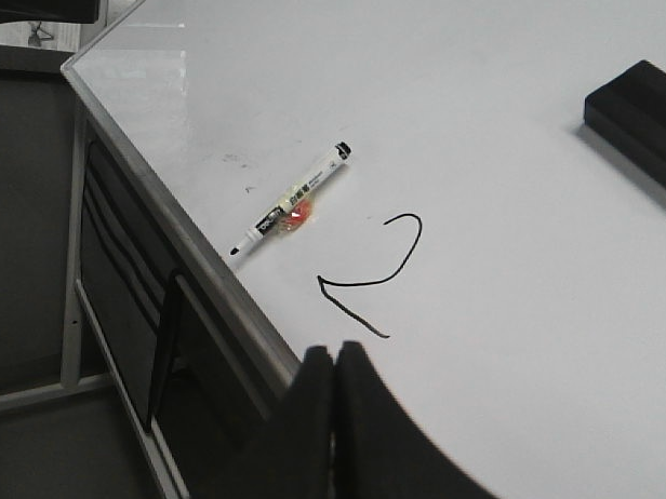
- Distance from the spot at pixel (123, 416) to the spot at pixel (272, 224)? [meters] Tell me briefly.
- Roughly 1.051 m.
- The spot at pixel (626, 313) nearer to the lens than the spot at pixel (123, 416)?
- Yes
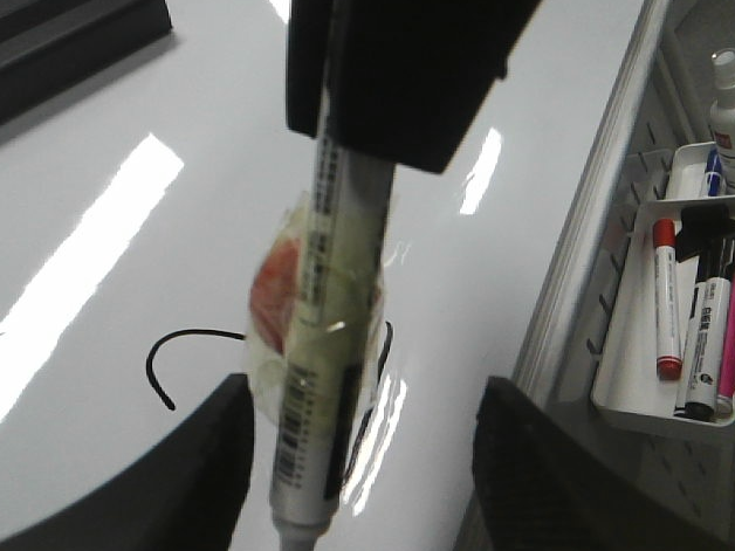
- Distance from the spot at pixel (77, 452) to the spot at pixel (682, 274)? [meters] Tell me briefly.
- Roughly 0.429 m.
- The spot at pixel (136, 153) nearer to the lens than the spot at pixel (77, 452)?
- No
